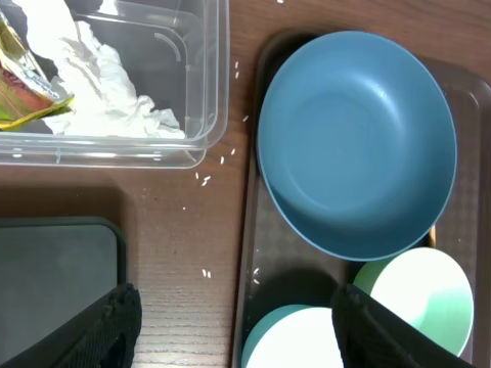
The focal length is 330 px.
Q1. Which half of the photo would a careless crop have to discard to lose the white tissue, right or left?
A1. left

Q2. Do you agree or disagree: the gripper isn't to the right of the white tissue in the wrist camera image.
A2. disagree

